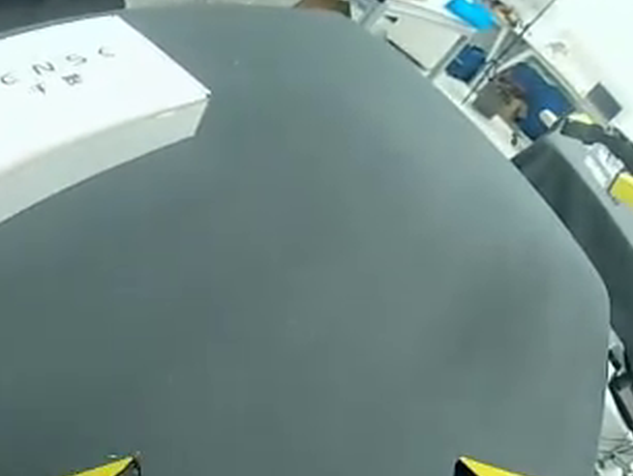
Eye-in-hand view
**Question:** How far does the surface at (418, 309) lie from the point of view of this shot (meters)?
**Answer:** 0.333 metres

**Question:** How much distance separates the camera from the box seen at (46, 116) (meters)?
**Answer:** 0.224 metres

**Question:** Depth reading at the surface at (505, 100) (meters)?
**Answer:** 3.428 metres

